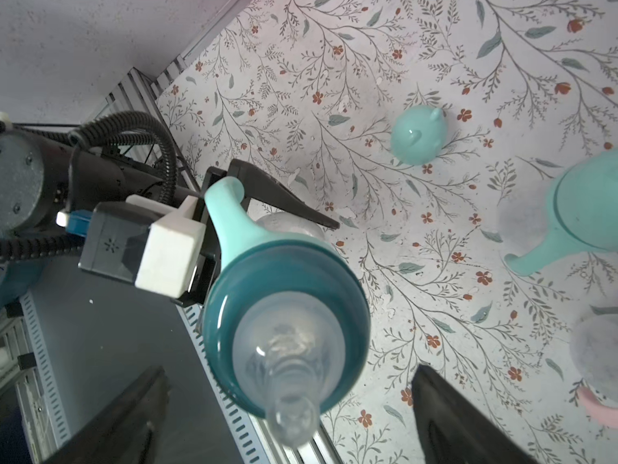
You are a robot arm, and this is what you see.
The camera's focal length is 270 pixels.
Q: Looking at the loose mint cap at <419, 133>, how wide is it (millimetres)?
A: 66 millimetres
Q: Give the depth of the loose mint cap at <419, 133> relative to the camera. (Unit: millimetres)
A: Its depth is about 333 millimetres.
